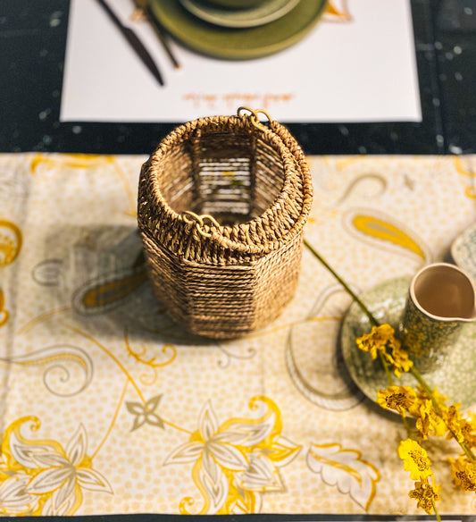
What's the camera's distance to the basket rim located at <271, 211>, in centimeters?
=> approx. 81.5 centimeters
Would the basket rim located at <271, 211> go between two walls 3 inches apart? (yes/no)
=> no
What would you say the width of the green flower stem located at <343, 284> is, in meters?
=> approx. 0.005 meters
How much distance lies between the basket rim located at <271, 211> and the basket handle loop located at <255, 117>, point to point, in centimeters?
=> approx. 10.5 centimeters
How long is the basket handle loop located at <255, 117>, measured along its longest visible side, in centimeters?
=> approx. 3.4 centimeters
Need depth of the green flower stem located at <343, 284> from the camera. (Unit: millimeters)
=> approx. 905 millimeters
